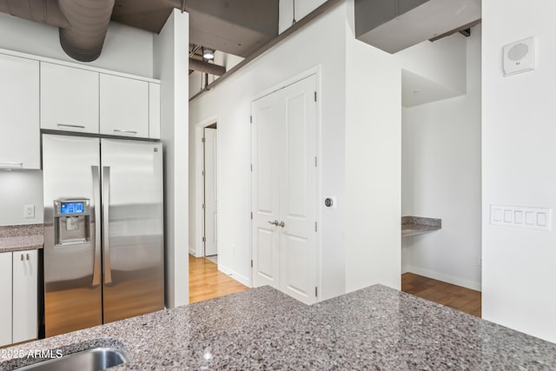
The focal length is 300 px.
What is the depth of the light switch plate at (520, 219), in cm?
160.5
